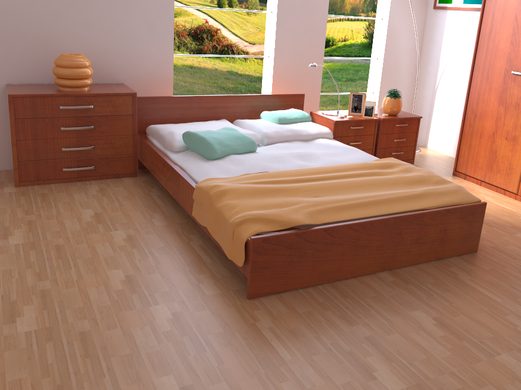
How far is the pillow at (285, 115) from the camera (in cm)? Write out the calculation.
Opposite edges: (260, 118), (309, 114)
True size ≈ 38.5 cm
Size in pixels = √((309 − 260)² + (118 − 114)²) = 49 px
Focal length ≈ 530 px
Distance from the camera = focal length × true size / size in pixels = 530 × 38.5 / 49 = 416.4 cm
